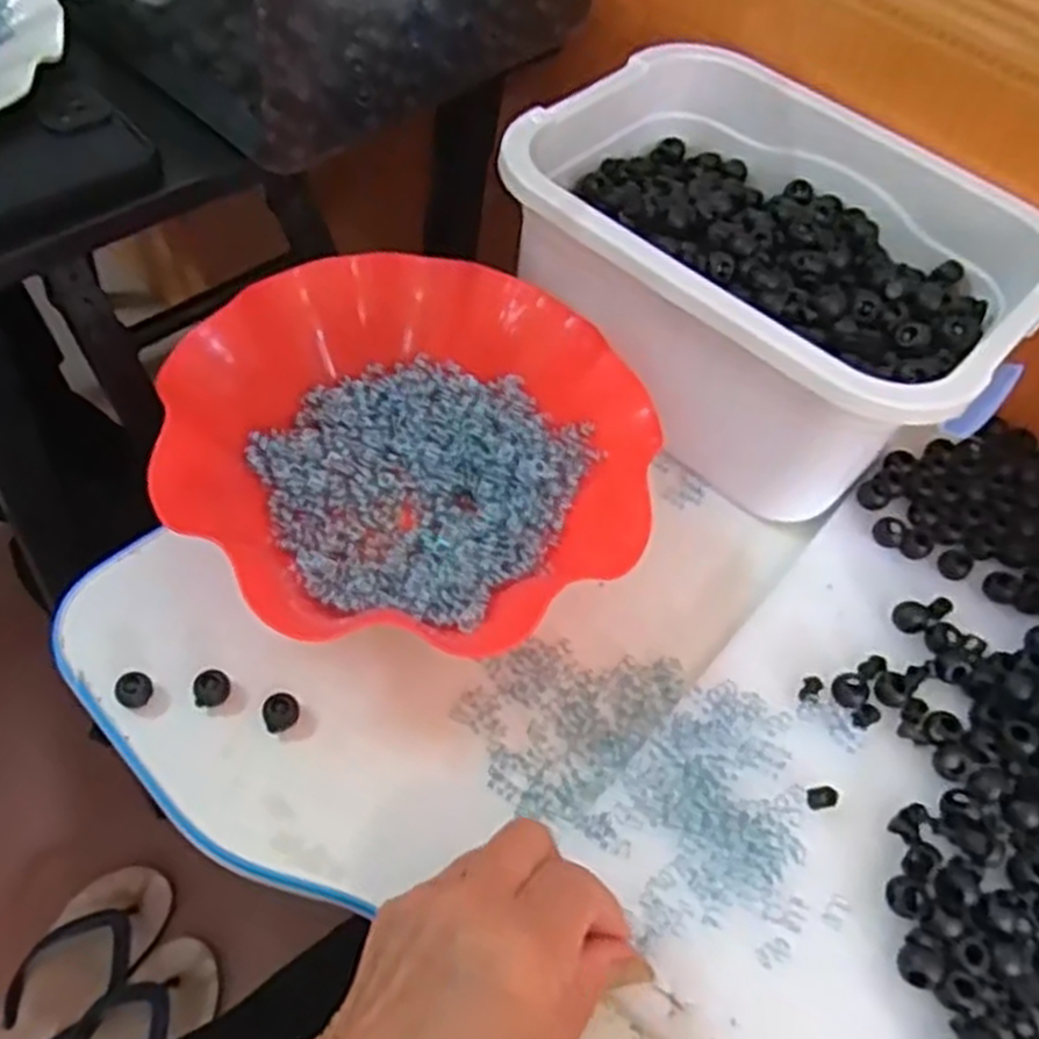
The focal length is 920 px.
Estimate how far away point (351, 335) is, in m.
0.419
